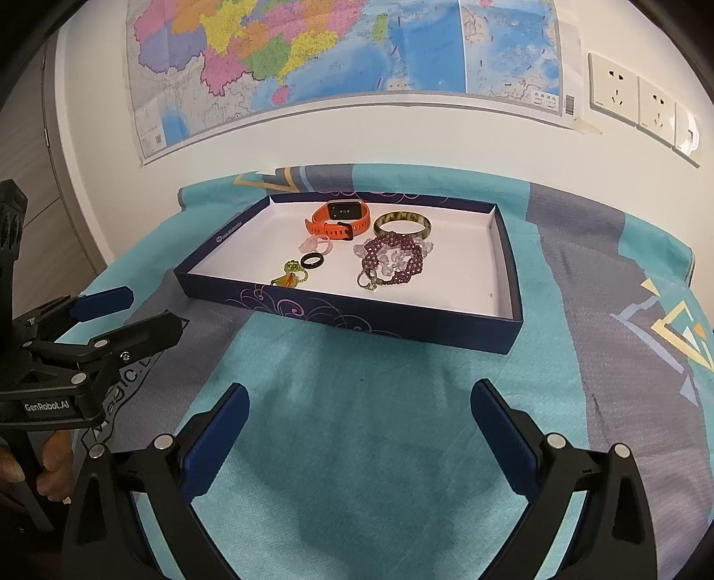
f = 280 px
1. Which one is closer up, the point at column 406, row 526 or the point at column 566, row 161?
Of the two, the point at column 406, row 526 and the point at column 566, row 161, the one nearest the camera is the point at column 406, row 526.
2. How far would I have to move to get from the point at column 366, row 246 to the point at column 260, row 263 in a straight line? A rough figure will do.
The point at column 366, row 246 and the point at column 260, row 263 sit about 113 mm from each other.
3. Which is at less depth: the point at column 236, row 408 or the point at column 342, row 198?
Weighing the point at column 236, row 408 against the point at column 342, row 198 for camera distance, the nearer is the point at column 236, row 408.
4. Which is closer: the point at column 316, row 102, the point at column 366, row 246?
Measured from the camera, the closer of the point at column 316, row 102 and the point at column 366, row 246 is the point at column 366, row 246.
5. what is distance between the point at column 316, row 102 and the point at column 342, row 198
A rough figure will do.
Straight-line distance, the point at column 316, row 102 to the point at column 342, row 198: 178 mm.
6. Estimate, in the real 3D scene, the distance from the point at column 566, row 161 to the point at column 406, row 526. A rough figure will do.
In the real scene, the point at column 566, row 161 and the point at column 406, row 526 are separated by 430 mm, point to point.
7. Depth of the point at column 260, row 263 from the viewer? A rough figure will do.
The point at column 260, row 263 has a depth from the camera of 268 mm.
